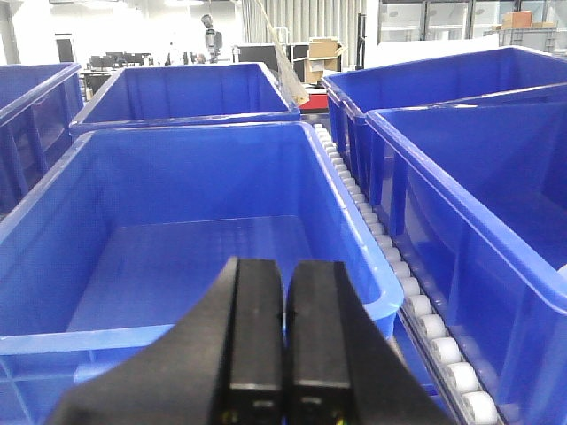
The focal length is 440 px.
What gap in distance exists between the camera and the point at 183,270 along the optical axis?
0.578 meters

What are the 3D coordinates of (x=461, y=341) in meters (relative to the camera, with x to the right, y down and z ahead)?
(0.198, 0.155, 0.461)

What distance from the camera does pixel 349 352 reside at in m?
0.082

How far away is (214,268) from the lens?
0.581m

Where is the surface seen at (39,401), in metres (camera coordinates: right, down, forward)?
(-0.150, 0.135, 0.285)

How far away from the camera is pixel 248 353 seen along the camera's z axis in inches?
3.26

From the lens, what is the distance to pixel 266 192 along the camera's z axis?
0.679m

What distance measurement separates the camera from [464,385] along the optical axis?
0.425 metres

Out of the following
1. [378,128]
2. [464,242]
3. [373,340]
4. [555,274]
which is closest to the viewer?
[373,340]

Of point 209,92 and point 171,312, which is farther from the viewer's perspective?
point 209,92

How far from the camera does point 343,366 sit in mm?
78

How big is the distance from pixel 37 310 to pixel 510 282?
0.421m

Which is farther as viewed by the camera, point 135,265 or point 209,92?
point 209,92

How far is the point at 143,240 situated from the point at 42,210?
214 mm

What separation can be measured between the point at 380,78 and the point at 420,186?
1.841ft

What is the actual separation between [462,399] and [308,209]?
11.04 inches

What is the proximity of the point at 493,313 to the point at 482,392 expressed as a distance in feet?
0.282

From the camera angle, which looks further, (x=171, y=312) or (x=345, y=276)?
(x=171, y=312)

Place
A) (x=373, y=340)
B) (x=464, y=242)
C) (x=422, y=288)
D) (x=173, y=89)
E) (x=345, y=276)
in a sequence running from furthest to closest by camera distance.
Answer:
(x=173, y=89)
(x=422, y=288)
(x=464, y=242)
(x=345, y=276)
(x=373, y=340)

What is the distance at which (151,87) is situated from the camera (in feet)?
3.378

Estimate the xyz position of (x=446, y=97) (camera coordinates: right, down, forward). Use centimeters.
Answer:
(41.3, -22.6, 103.8)

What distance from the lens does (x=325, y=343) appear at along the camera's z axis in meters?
0.085

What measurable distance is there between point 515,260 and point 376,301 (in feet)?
0.405
